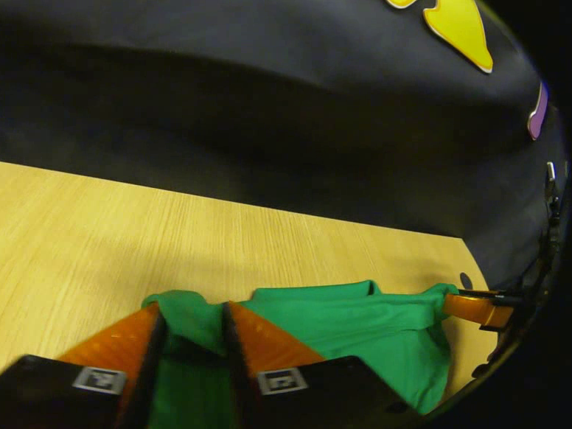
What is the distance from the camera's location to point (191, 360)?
3.78 inches

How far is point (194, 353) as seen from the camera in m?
0.101

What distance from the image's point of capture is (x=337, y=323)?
16.1cm

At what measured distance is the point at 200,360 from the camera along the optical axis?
9.9 centimetres

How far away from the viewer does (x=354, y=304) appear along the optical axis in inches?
6.92
